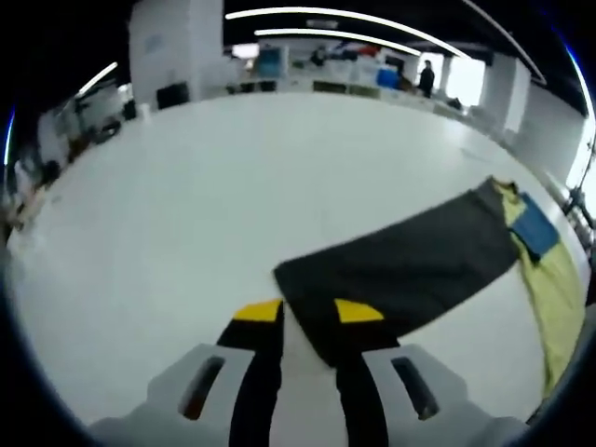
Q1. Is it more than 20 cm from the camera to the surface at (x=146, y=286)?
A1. No

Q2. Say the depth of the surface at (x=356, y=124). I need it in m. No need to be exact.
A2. 0.43

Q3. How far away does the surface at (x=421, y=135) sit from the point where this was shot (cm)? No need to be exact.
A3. 44

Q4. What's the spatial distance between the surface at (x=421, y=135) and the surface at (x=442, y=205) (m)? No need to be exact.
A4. 0.34

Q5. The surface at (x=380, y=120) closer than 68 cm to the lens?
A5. Yes

